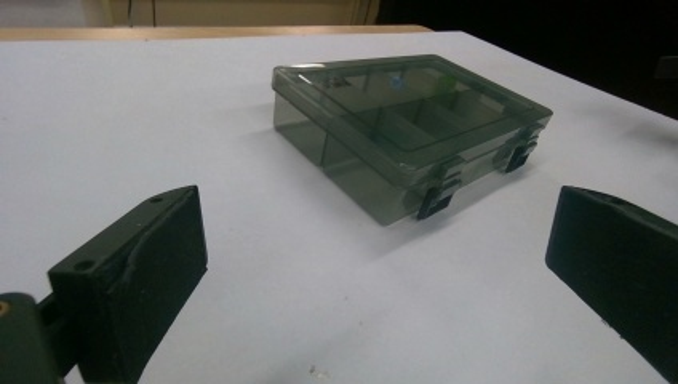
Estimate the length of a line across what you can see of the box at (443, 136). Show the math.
True size ≈ 19.6 cm
Edge pixels: (298, 148), (542, 129)
Apparent size = √((542 − 298)² + (148 − 129)²) = 245 px
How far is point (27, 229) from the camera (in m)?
0.161
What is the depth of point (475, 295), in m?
0.186
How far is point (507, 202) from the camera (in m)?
0.260
